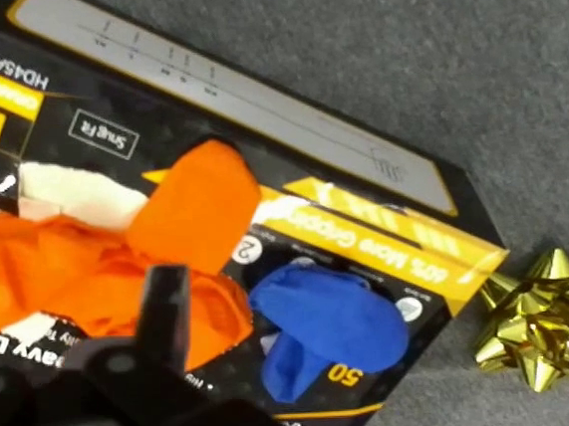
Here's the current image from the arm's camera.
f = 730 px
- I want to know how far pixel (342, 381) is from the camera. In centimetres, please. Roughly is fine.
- Pixel (342, 381) is at a depth of 27 cm.
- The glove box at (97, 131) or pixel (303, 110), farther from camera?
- From the camera's viewpoint, the farther of the glove box at (97, 131) and pixel (303, 110) is pixel (303, 110).
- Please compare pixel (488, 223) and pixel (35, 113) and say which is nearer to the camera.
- For pixel (488, 223) versus pixel (35, 113), closer to the camera is pixel (35, 113).
